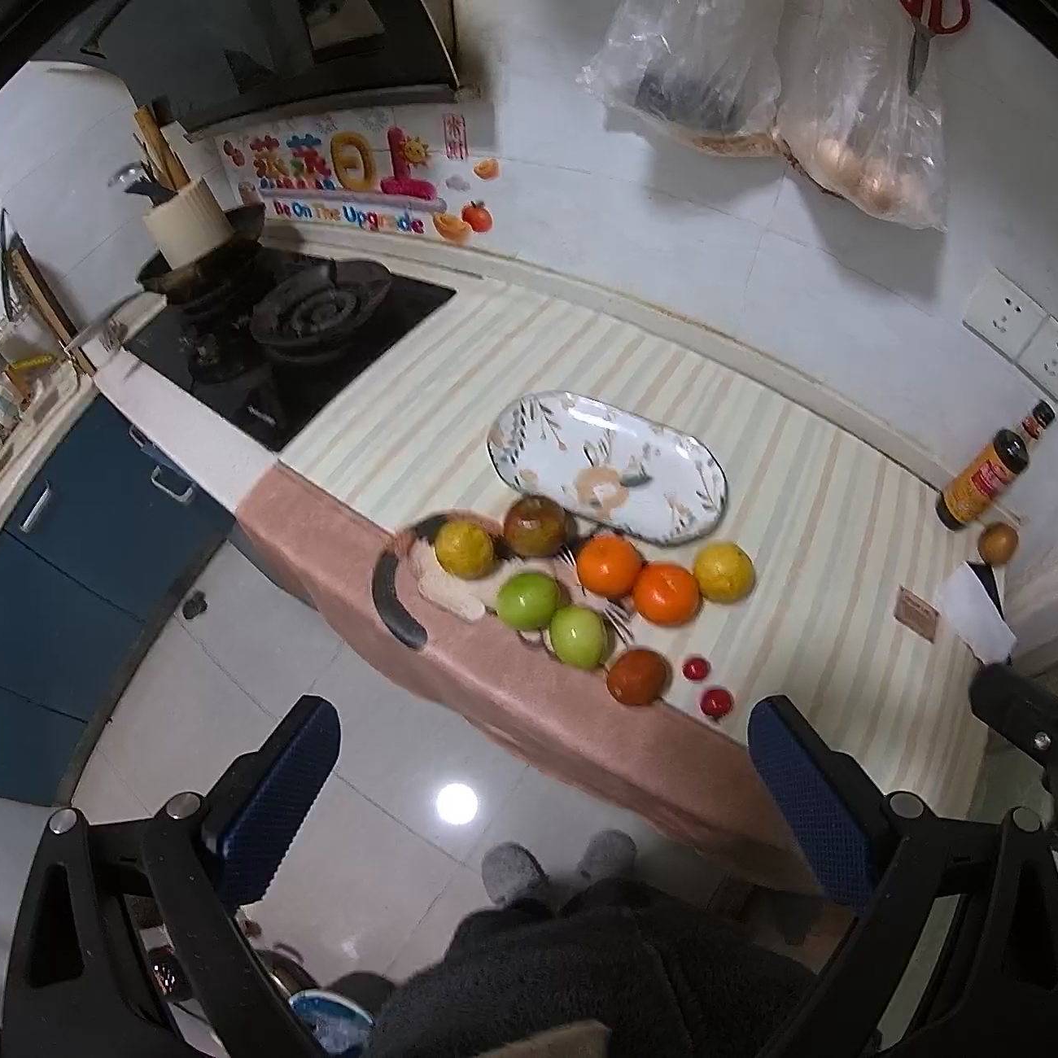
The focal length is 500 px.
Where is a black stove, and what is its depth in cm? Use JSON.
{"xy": [196, 343], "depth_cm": 67.4}
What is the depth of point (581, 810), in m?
1.09
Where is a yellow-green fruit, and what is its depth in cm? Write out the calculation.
Pixel: (463, 548)
Edge pixels: (464, 520), (464, 579)
Span in pixels = 579 - 520 = 59 px
Real span: about 5.7 cm
Depth = focal length * real span / span in pixels = 500 * 5.7 / 59 = 48.3 cm
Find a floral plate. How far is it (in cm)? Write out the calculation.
Pixel: (617, 468)
Edge pixels: (496, 421), (722, 509)
Span in pixels = sqrt((722 - 496)^2 + (509 - 421)^2) = 243 px
Real span: about 28.2 cm
Depth = focal length * real span / span in pixels = 500 * 28.2 / 243 = 58.0 cm
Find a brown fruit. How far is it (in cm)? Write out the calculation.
Pixel: (640, 674)
Edge pixels: (622, 702), (653, 651)
Span in pixels = sqrt((653 - 622)^2 + (702 - 651)^2) = 60 px
Real span: about 5.3 cm
Depth = focal length * real span / span in pixels = 500 * 5.3 / 60 = 44.2 cm
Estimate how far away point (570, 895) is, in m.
1.00
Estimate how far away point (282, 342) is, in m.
0.65
